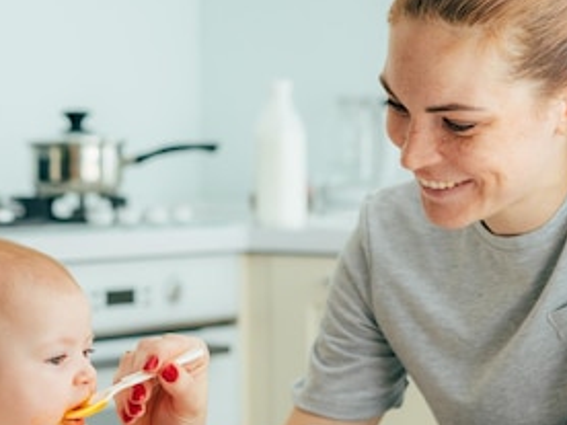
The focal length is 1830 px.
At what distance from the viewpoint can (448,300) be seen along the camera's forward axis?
187 centimetres

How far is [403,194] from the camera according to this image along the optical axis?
6.41 ft

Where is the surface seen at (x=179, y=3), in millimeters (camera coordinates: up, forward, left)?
(509, 4473, 252)

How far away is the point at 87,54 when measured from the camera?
4.21 m

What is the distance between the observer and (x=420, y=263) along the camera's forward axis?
1.90 m

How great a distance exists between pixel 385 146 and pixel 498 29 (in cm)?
248

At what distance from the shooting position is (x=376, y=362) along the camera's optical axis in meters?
1.94

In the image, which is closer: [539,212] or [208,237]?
[539,212]

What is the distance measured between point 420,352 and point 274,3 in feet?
8.48

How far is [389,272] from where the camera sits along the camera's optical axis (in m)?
1.90

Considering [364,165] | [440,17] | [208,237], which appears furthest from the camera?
[364,165]

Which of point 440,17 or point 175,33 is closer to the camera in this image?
point 440,17

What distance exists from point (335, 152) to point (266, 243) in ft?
2.21

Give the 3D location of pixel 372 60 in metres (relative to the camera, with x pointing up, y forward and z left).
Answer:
(0.35, 4.19, -0.20)

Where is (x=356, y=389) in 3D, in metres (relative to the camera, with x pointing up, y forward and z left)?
(-0.19, 1.92, -0.08)

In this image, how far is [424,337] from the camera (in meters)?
1.88

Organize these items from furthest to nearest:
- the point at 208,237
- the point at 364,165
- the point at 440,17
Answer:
1. the point at 364,165
2. the point at 208,237
3. the point at 440,17

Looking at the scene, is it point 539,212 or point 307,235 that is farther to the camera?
point 307,235

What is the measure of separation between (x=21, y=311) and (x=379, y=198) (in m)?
0.58

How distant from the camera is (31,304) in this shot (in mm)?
1485

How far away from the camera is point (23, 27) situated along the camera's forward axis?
13.3ft

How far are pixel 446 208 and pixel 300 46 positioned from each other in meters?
2.64

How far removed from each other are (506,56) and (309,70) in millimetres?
2630
